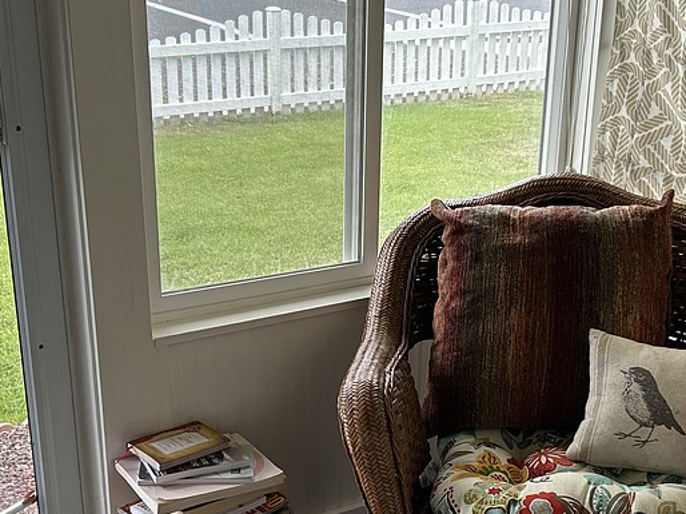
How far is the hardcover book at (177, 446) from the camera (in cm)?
242.6
